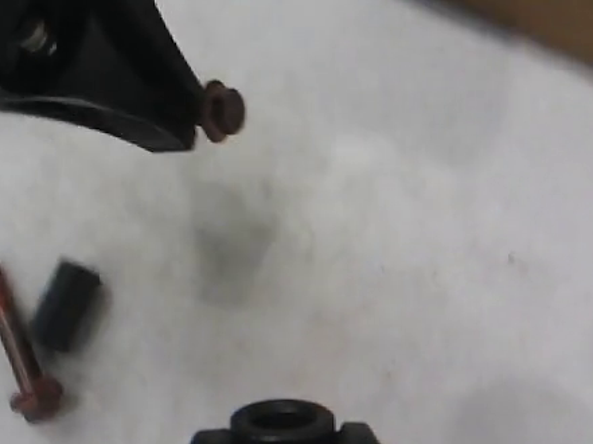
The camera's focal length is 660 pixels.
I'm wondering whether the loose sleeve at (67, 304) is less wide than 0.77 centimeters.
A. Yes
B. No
B
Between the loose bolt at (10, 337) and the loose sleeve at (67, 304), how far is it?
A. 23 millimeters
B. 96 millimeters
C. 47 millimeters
A
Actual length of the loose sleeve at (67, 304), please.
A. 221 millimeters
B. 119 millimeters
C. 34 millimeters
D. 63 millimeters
C
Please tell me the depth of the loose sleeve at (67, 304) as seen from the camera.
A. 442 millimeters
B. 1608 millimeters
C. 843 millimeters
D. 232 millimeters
D
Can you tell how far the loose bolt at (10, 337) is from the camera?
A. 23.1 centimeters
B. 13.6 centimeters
A
